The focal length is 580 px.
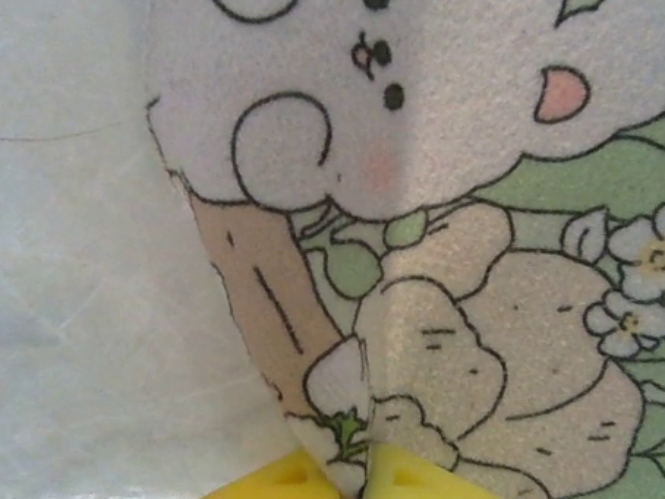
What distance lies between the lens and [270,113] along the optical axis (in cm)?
6.9

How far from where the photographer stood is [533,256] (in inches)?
3.13

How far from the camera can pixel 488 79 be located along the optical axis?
0.241ft

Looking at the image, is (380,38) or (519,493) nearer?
(380,38)

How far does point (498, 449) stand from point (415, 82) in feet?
0.19

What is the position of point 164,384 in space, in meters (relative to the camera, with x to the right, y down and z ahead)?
(-0.027, 0.022, 0.093)

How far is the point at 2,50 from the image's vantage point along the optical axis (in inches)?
3.22

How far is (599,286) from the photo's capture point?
80 millimetres

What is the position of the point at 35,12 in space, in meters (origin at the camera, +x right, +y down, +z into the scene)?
(-0.041, -0.033, 0.080)

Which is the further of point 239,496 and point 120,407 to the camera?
point 120,407

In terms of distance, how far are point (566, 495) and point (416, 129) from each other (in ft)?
0.21

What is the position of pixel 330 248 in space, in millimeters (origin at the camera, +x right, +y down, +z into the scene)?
(0, 0, 73)

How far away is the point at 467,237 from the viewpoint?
7.9 centimetres

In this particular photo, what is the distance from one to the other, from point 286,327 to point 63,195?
1.60 inches

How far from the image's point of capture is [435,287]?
8.1 centimetres

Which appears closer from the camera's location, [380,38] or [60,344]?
[380,38]

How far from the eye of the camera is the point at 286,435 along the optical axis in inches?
3.70

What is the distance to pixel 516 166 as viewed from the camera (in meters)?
0.08

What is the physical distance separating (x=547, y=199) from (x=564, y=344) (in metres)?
0.02

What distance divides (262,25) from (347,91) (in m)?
0.01
